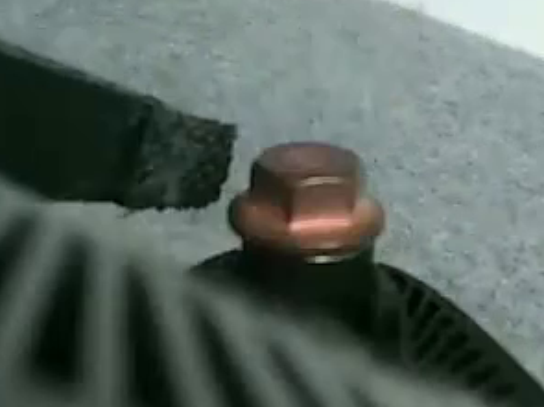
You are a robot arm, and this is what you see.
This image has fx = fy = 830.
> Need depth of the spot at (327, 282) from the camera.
0.104 metres
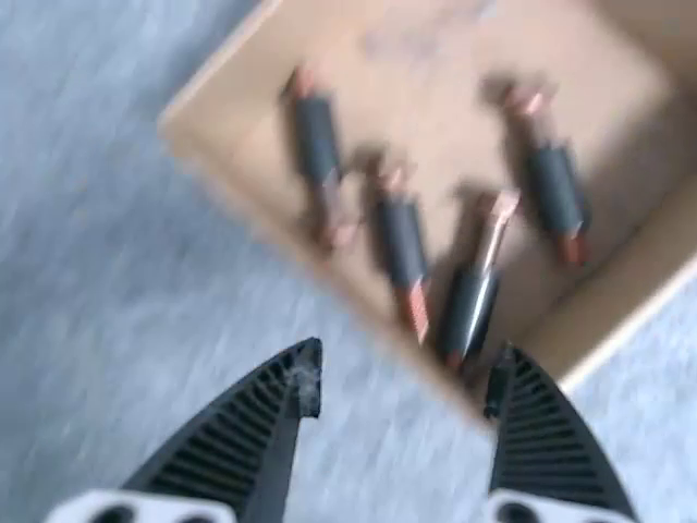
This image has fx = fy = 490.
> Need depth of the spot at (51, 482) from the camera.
0.214 metres
